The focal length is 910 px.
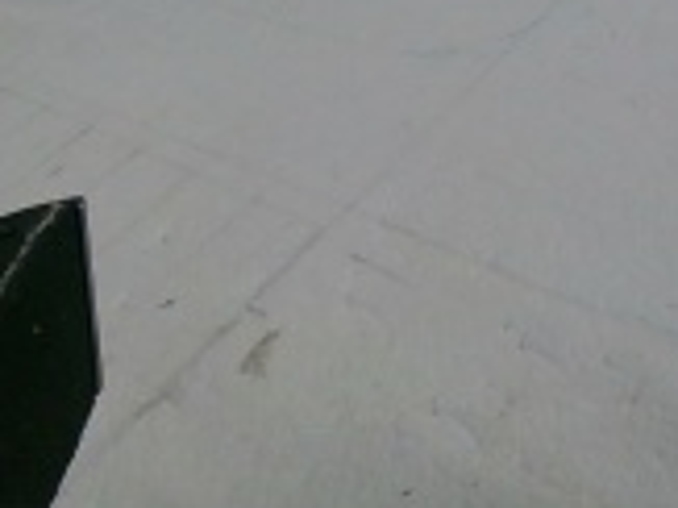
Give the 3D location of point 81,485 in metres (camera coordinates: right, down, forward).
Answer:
(-0.043, 0.038, 0.151)

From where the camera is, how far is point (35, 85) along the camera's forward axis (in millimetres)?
249

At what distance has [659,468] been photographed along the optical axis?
0.136 m

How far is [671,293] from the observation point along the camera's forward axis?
159 millimetres

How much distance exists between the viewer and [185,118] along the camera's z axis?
22.4cm

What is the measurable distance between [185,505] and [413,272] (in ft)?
0.198

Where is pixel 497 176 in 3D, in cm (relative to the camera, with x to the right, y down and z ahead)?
(3.3, -1.6, 18.8)

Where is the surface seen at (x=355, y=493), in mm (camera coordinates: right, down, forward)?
(2, 37, 141)

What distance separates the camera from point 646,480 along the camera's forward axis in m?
0.135

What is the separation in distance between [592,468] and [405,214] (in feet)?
0.219

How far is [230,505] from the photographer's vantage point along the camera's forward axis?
0.143 meters

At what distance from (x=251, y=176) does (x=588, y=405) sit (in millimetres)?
92

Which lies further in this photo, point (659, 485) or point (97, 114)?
point (97, 114)

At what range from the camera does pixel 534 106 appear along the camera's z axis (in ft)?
0.666

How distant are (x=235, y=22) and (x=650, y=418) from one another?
0.165 meters

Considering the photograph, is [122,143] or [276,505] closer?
[276,505]

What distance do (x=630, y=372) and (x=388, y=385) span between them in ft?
0.129

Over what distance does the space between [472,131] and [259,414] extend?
0.083 metres

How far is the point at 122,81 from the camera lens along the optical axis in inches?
9.52

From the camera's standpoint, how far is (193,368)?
165mm

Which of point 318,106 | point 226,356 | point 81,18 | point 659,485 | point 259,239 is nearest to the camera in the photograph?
point 659,485

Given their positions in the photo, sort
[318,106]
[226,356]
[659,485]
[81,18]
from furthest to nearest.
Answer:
1. [81,18]
2. [318,106]
3. [226,356]
4. [659,485]

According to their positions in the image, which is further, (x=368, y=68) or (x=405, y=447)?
(x=368, y=68)
